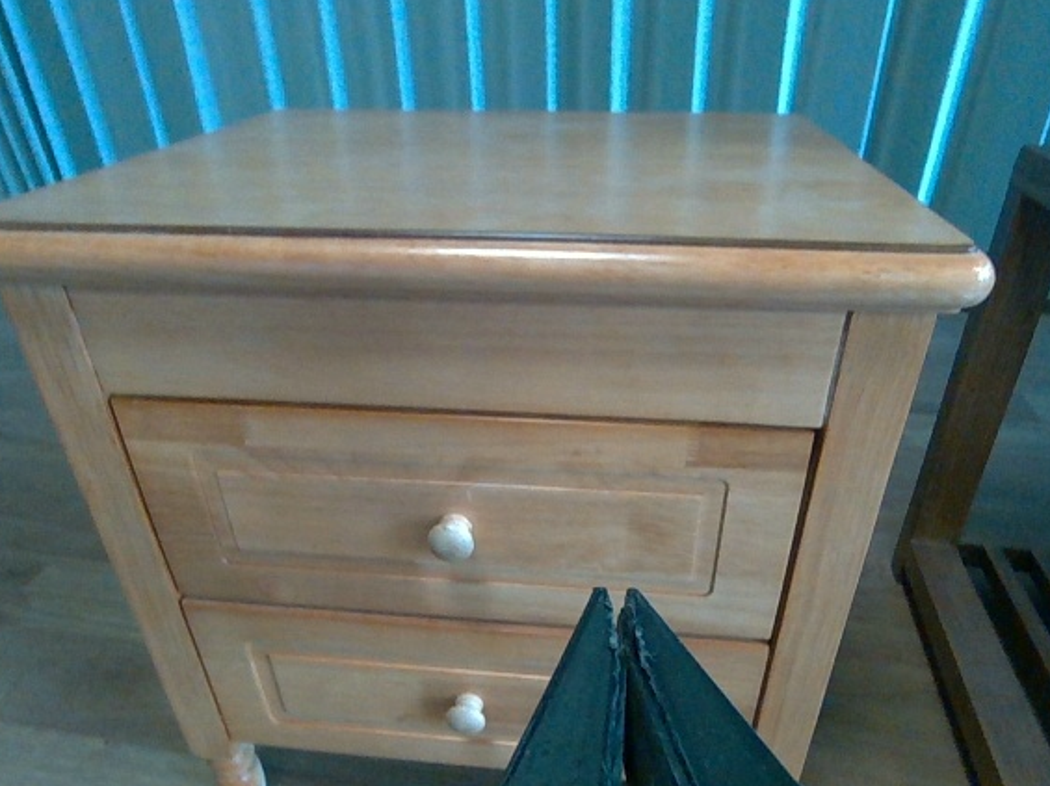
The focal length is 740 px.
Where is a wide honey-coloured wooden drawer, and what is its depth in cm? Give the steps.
Pixel: (279, 504)
Opposite edges: (146, 498), (793, 535)
Size in the image = sqrt((793 - 146)**2 + (535 - 498)**2) = 648 px
Actual size ~ 36.9 cm
Depth = focal length * actual size / size in the image = 740 * 36.9 / 648 = 42.1 cm
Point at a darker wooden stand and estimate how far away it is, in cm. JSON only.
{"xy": [1026, 630], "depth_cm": 70.9}
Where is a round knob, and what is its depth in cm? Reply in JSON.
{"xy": [452, 541], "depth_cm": 39.6}
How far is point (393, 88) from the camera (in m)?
1.562
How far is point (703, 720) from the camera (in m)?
0.073
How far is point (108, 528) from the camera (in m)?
0.448
